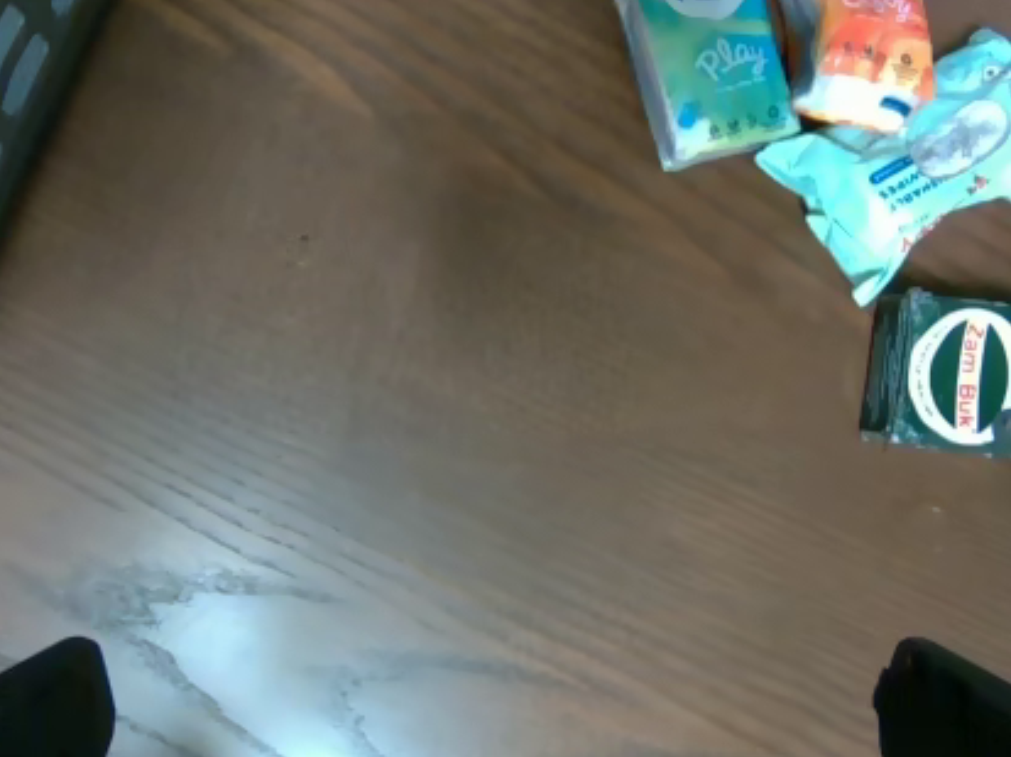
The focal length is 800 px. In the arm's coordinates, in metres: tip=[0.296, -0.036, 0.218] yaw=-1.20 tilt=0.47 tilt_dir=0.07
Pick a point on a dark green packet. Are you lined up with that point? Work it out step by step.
Dark green packet: pixel (953, 351)
Spot straight below the gripper: (402, 483)
Offset right in the picture ≈ 0.221 m
Offset up in the picture ≈ 0.056 m
Picture right, in the arm's axes = (cos(yaw), sin(yaw)) = (cos(-1.20), sin(-1.20)) = (0.362, -0.932)
Picture up, in the arm's axes = (-sin(yaw), cos(yaw)) = (0.932, 0.362)
Move = offset right × picture right + offset up × picture up = 0.221 × (0.362, -0.932) + 0.056 × (0.932, 0.362) = (0.132, -0.186) m
New position = tip + move = (0.296, -0.036) + (0.132, -0.186) = (0.428, -0.222) m
Distance to move = √(0.132² + (-0.186)²) = 0.228 m
Lined up (within 0.02 m)? 0.228 ≥ 0.02, so no
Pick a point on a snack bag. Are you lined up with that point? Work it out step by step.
Snack bag: pixel (855, 13)
Spot straight below the gripper: (402, 483)
Offset right in the picture ≈ 0.161 m
Offset up in the picture ≈ 0.177 m
Picture right, in the arm's axes = (cos(yaw), sin(yaw)) = (cos(-1.20), sin(-1.20)) = (0.362, -0.932)
Picture up, in the arm's axes = (-sin(yaw), cos(yaw)) = (0.932, 0.362)
Move = offset right × picture right + offset up × picture up = 0.161 × (0.362, -0.932) + 0.177 × (0.932, 0.362) = (0.223, -0.086) m
New position = tip + move = (0.296, -0.036) + (0.223, -0.086) = (0.519, -0.122) m
Distance to move = √(0.223² + (-0.086)²) = 0.239 m
Lined up (within 0.02 m)? 0.239 ≥ 0.02, so no
